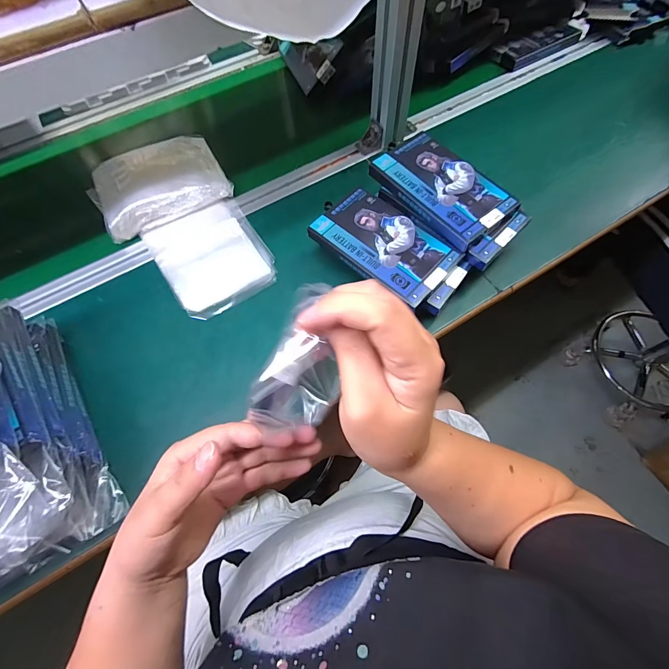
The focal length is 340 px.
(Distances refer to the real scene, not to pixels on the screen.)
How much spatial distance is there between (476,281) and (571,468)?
3.002 feet

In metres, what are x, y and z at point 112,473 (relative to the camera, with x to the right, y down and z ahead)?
(-0.234, 0.147, 0.359)

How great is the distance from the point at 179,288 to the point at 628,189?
64.3cm

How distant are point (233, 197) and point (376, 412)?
0.448 meters

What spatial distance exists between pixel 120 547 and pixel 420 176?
17.93 inches

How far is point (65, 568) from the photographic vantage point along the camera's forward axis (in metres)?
0.325

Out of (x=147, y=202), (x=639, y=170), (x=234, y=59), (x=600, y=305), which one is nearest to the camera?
(x=147, y=202)

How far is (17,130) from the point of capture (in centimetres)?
58.4

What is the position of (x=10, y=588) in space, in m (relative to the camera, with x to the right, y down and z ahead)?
(-0.299, 0.234, 0.314)

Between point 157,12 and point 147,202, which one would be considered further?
point 147,202

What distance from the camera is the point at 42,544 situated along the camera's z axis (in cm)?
31.3

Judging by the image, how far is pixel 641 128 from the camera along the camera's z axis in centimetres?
55.1

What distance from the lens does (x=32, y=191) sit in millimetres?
609

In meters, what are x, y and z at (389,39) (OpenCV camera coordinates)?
(0.068, -0.363, 0.419)

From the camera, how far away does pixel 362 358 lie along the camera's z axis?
17.4cm

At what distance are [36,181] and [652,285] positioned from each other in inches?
51.39

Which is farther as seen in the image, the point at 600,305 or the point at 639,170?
the point at 600,305

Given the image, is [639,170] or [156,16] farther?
[639,170]

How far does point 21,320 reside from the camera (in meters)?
0.361

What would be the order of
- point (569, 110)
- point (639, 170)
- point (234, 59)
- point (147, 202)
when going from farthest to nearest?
1. point (234, 59)
2. point (569, 110)
3. point (639, 170)
4. point (147, 202)

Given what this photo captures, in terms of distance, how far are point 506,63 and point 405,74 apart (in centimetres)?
29.6

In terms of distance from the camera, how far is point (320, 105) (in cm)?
60.6

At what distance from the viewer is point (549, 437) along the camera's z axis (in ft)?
3.493
